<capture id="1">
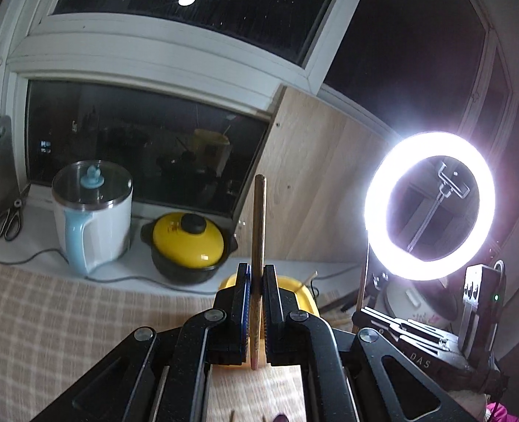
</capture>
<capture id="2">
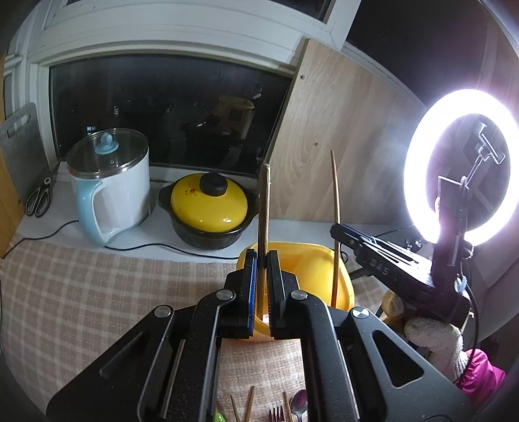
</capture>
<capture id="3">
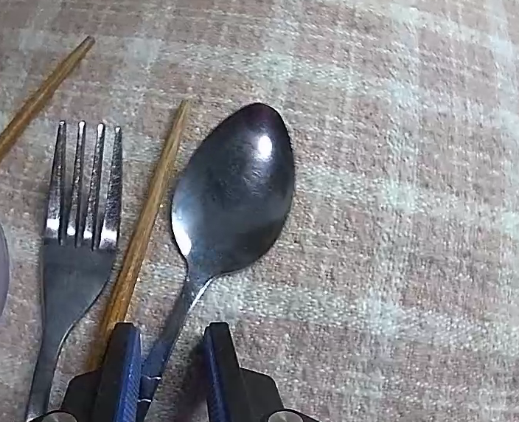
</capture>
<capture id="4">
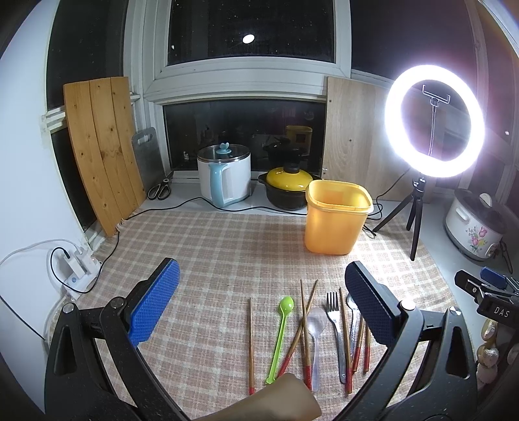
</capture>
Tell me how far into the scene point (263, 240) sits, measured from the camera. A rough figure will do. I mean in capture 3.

The camera is 13 cm from point (263, 240).

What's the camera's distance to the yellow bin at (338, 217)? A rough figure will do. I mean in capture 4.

The yellow bin at (338, 217) sits about 37 cm away.

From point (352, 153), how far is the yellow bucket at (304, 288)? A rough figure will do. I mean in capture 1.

Looks like 36 cm.

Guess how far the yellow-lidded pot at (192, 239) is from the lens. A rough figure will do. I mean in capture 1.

Roughly 40 cm.

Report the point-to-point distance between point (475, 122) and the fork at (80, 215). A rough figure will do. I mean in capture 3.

The distance is about 14 cm.

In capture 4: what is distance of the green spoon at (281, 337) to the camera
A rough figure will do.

I'd say 28 cm.

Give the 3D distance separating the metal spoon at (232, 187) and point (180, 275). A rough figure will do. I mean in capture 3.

Close to 3 cm.

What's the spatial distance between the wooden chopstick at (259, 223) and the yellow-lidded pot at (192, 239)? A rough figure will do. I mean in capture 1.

About 31 cm apart.

